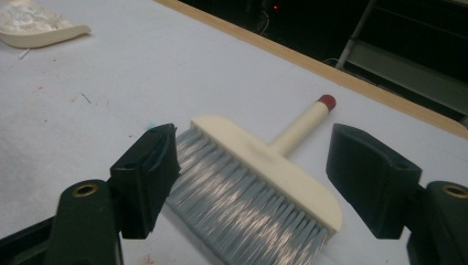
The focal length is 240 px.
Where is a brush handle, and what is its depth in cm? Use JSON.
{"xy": [312, 116], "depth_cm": 28.2}
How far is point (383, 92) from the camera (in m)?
0.415
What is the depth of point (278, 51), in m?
0.451
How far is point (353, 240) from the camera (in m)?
0.198
